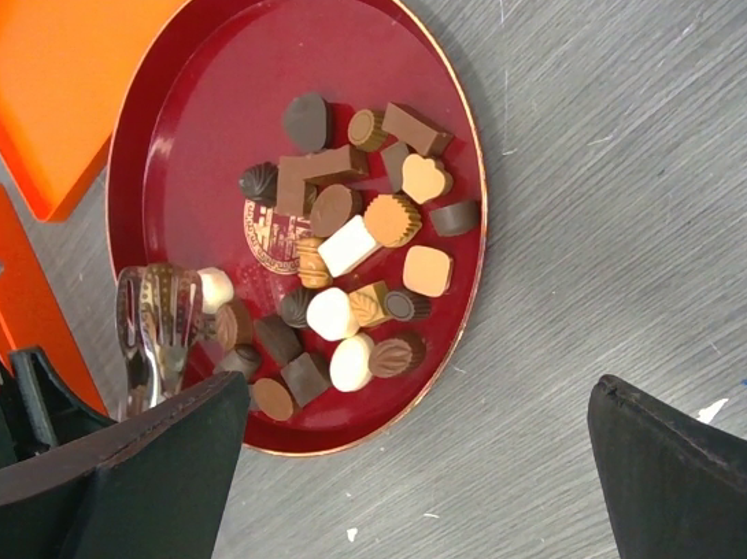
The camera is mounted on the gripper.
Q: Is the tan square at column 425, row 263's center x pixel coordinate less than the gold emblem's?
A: no
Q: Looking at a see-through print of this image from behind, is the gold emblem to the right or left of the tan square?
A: right
